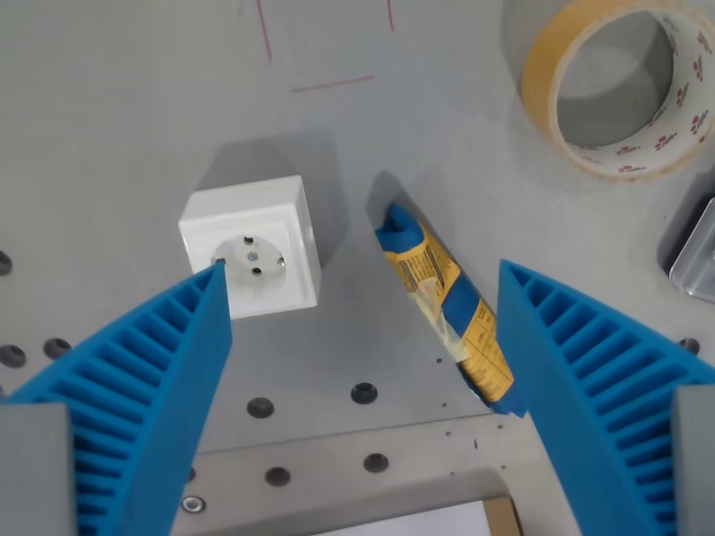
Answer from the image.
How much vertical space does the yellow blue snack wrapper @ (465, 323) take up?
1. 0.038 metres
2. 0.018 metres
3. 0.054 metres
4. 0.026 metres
1. 0.038 metres
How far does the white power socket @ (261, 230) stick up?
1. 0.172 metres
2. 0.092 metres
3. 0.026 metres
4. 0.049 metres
4. 0.049 metres
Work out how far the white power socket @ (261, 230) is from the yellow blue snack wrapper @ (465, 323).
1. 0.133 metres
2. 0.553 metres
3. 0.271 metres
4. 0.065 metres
1. 0.133 metres
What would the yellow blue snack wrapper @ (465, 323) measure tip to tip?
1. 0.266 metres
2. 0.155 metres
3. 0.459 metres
2. 0.155 metres
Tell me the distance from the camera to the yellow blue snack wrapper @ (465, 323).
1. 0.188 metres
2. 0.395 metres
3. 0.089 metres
2. 0.395 metres
